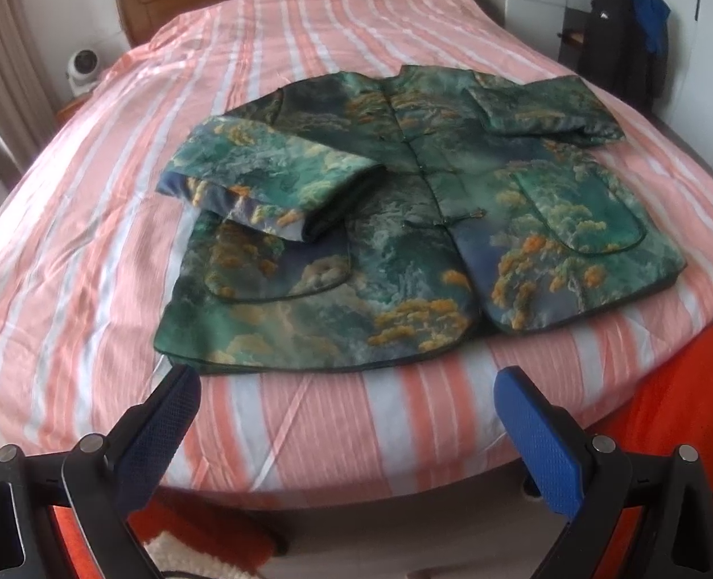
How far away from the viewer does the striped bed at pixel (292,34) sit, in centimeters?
100.9 cm

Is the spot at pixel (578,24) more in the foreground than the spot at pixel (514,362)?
no

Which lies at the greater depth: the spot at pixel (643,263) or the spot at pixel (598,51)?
the spot at pixel (598,51)

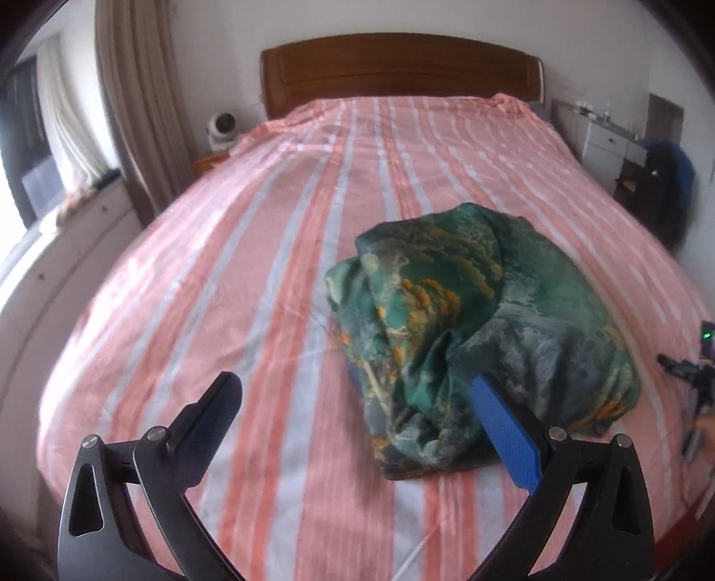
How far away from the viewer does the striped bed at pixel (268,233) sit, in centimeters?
53.7 cm

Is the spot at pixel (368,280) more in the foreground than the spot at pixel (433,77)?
yes

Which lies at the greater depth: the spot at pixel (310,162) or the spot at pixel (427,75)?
the spot at pixel (427,75)

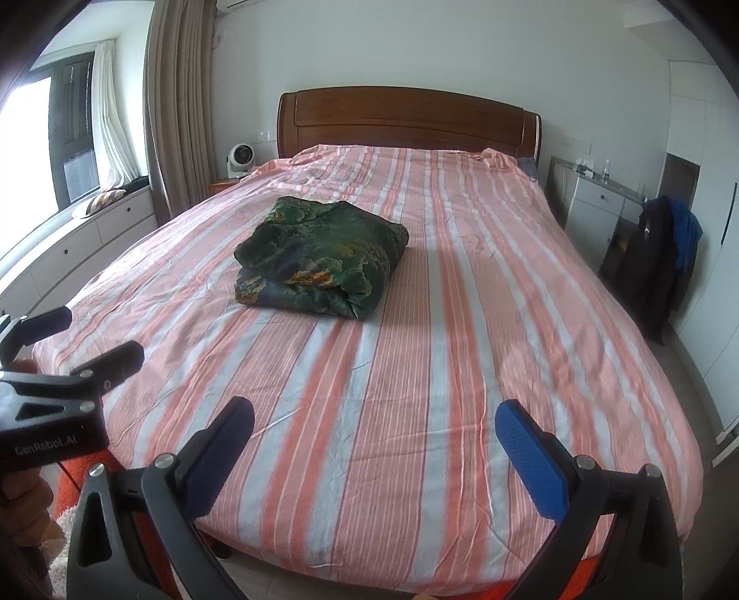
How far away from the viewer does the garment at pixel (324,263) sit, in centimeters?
32.6 cm

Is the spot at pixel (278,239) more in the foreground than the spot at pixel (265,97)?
yes

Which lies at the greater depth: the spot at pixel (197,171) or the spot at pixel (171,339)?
the spot at pixel (197,171)

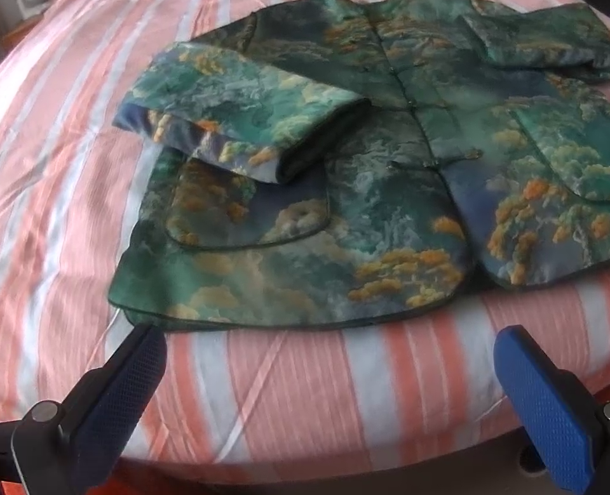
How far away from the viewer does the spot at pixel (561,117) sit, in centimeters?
34.8 cm

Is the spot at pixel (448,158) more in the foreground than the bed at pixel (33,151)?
yes

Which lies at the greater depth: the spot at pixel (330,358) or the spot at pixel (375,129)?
the spot at pixel (375,129)

